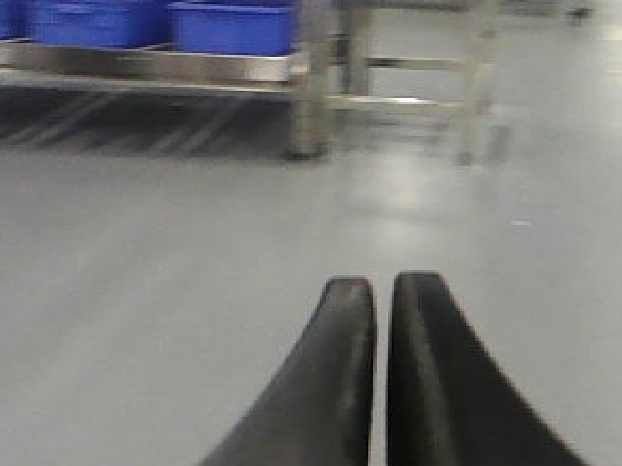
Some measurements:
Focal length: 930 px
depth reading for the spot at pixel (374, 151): 3.0 metres
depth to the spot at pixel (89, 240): 2.5 metres
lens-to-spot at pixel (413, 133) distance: 3.2 metres
